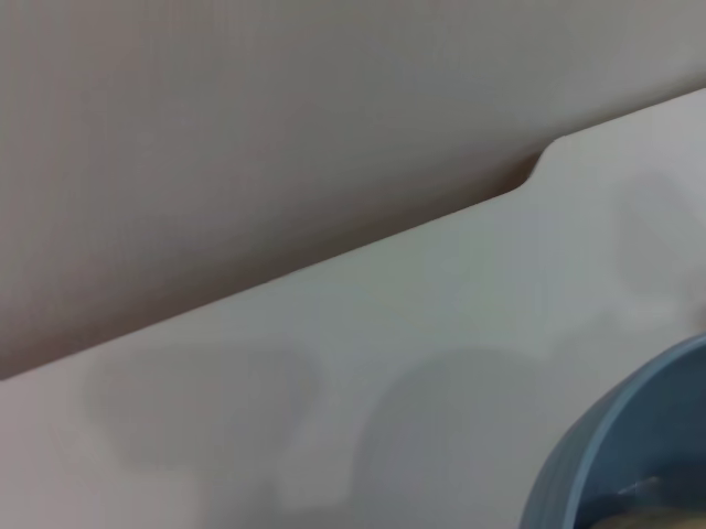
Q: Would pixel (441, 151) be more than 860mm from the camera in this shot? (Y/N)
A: N.
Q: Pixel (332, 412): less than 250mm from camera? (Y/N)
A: N.
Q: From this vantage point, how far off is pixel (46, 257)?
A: 293mm.
